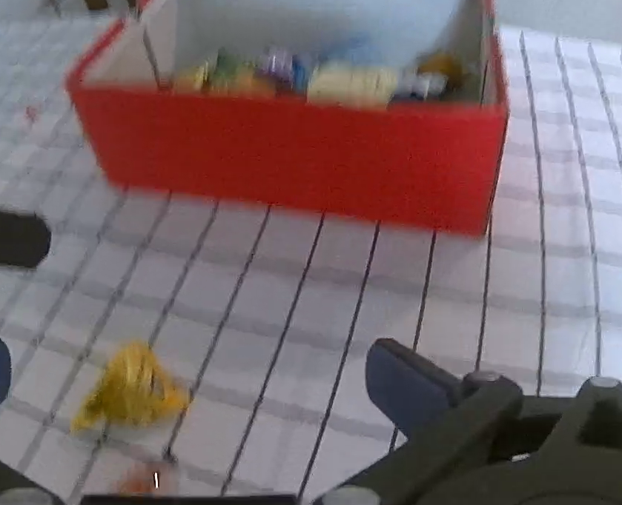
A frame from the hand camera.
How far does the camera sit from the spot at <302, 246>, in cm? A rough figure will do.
Somewhere near 36 cm.
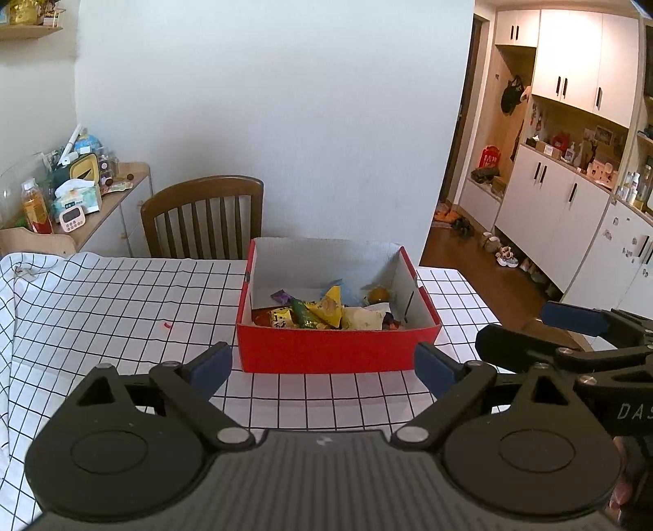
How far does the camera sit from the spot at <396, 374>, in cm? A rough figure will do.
Somewhere near 45 cm.
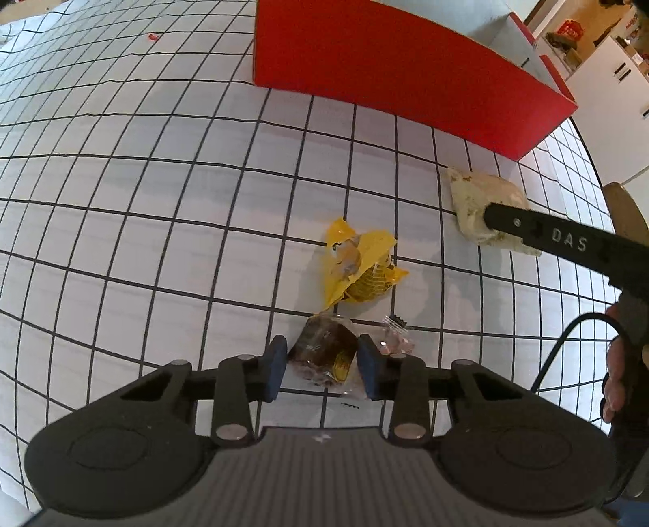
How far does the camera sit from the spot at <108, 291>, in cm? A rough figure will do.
Somewhere near 16 cm.
